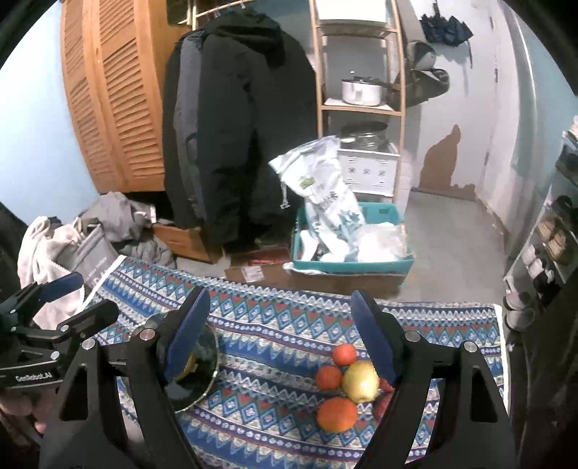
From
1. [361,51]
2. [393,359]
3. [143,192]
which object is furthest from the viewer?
[143,192]

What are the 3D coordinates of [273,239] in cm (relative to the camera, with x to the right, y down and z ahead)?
(-2.9, 2.4, 101.4)

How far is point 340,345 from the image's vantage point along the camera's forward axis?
1.193 feet

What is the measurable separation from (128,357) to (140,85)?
886 millimetres

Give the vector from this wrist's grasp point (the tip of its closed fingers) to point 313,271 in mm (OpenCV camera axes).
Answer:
(91, 69, 476)

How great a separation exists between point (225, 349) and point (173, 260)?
843 millimetres

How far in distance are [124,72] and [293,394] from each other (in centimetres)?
111.3

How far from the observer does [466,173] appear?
123.8 cm

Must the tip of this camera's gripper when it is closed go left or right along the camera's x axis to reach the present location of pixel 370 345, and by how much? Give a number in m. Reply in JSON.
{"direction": "right", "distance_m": 0.038}

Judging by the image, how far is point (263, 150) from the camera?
2.028ft

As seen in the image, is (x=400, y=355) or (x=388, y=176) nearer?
(x=400, y=355)

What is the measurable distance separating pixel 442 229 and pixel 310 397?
1309 mm

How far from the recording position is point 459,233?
108.7cm

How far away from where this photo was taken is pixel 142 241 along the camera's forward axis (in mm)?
968

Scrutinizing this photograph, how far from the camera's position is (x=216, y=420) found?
0.274 m

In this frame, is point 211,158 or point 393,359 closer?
point 393,359

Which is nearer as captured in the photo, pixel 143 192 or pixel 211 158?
pixel 211 158

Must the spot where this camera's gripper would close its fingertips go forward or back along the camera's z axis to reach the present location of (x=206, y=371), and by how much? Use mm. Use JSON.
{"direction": "forward", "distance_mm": 213}

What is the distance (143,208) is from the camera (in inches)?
40.12

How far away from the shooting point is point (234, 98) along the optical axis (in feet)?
1.721

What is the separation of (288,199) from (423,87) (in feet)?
2.093

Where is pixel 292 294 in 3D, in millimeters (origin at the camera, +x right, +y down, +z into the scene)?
(28, 132, 475)

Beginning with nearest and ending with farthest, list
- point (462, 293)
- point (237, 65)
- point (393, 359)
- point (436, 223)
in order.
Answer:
point (393, 359) < point (237, 65) < point (462, 293) < point (436, 223)

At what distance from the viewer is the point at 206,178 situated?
608 mm

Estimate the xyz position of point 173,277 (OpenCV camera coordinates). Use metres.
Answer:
(-0.293, 0.120, 0.556)

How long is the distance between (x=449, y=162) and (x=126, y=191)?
2106 millimetres

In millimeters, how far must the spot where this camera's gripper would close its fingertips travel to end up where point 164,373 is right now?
82
